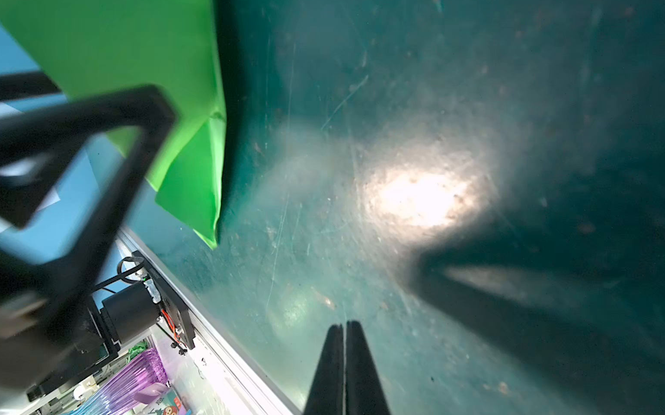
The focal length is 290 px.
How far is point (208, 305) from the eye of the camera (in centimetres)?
30.4

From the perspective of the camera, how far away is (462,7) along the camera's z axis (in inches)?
2.43

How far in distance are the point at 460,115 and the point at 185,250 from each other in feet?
0.962

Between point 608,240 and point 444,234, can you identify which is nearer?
point 608,240

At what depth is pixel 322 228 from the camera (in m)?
0.128

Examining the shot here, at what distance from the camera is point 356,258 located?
4.72 inches

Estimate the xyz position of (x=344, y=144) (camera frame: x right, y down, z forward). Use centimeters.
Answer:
(0.4, -2.2, 10.1)

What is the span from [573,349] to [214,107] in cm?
15.8

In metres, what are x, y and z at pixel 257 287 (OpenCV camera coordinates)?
(-0.050, 0.049, 0.201)

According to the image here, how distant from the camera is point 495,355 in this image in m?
0.093

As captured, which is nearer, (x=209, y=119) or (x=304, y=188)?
(x=304, y=188)

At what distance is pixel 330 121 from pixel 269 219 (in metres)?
0.073

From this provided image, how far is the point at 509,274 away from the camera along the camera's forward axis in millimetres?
79

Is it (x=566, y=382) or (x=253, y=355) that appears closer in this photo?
(x=566, y=382)

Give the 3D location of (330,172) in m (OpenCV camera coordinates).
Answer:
(0.000, -0.013, 0.112)

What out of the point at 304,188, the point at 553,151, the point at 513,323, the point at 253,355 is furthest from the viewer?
the point at 253,355

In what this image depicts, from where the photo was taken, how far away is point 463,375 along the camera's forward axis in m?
0.104

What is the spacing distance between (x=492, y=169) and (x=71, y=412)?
994 mm

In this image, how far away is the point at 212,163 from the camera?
0.565ft

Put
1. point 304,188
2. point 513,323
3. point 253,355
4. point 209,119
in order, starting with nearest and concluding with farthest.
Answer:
point 513,323, point 304,188, point 209,119, point 253,355

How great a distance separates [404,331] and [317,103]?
0.288 feet

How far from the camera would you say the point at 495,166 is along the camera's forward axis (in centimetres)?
7.1

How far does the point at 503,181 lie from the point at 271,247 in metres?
0.126
